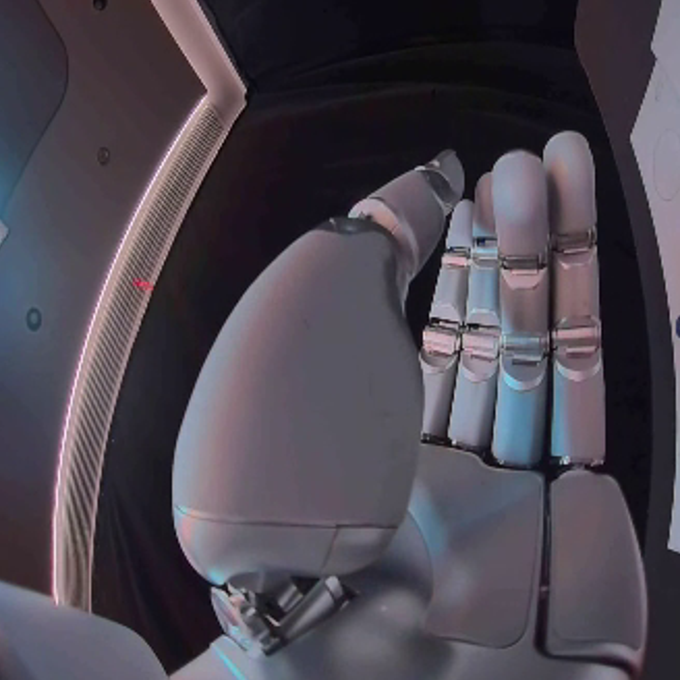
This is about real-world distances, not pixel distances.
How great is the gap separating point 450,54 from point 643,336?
979mm

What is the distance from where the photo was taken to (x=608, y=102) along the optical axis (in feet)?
0.801

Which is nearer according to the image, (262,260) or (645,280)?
(645,280)

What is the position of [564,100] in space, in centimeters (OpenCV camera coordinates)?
(66.5, -56.4, 52.8)

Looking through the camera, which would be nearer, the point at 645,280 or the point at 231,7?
the point at 645,280

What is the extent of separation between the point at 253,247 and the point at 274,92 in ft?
2.649

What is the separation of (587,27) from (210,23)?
1.730m

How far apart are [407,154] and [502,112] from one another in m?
0.319

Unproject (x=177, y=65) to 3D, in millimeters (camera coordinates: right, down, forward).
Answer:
(-921, -1070, 1066)

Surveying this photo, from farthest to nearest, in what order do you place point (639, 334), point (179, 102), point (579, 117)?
point (179, 102), point (579, 117), point (639, 334)

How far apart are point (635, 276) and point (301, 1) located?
1.452 m

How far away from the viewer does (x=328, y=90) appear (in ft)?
3.302

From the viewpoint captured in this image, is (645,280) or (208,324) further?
(208,324)

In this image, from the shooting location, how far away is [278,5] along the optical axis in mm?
902

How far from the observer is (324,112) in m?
0.973

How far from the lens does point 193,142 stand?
1.229 metres

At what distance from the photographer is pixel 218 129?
1.303 metres

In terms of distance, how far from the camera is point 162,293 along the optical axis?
119.3 cm

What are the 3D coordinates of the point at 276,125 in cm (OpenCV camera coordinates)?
(-31.4, -75.2, 110.7)

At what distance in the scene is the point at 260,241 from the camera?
0.944 meters

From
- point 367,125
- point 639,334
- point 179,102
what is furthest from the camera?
point 179,102

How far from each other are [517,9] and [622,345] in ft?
3.084

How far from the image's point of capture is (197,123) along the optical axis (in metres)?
1.220
